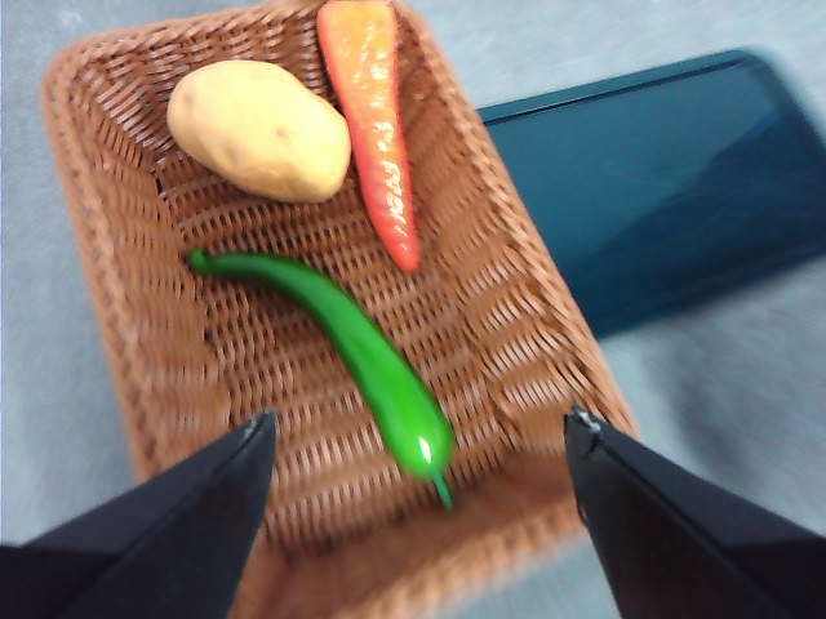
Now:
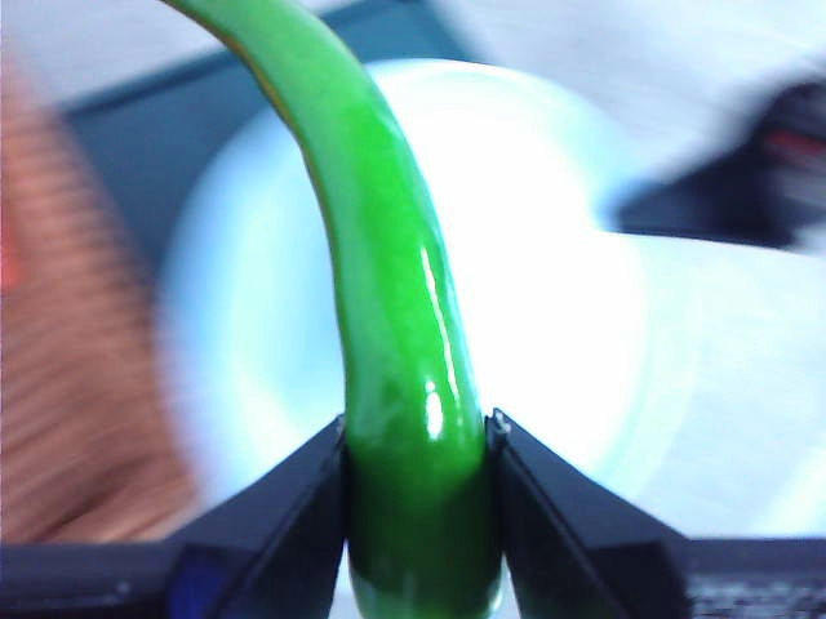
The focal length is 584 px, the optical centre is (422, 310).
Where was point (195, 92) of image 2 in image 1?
[573, 117]
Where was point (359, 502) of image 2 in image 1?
moved
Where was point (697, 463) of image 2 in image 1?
out of view
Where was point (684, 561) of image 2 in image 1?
on the gripper
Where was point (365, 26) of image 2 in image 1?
[729, 79]
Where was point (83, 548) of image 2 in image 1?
on the gripper
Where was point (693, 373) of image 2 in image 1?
out of view
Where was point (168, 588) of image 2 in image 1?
on the gripper
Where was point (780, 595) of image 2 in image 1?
on the gripper
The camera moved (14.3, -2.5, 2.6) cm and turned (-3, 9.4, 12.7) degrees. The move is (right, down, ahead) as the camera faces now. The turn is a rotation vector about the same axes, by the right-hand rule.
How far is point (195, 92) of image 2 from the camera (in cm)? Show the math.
Match in image 1: (573, 117)
Lens distortion: small
With the camera's turn undone = (573, 117) rotated by (3, -9.4, -12.7) degrees = (428, 69)
Disparity in x = 428 − 195 = 233 px
Pixels from centre = 428 − 422 = 6 px
Depth = (focal length × move right − pixels from centre × move ahead) ÷ disparity = (584 × 14.3 − 6 × 2.6) ÷ 233 = (8351.2 − 15.6) ÷ 233 = 8335.6 ÷ 233 = 35.8 cm
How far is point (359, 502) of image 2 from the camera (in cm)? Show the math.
Match in image 1: it moved, so can't triangulate
Depth by eye ≈ 10.8 cm
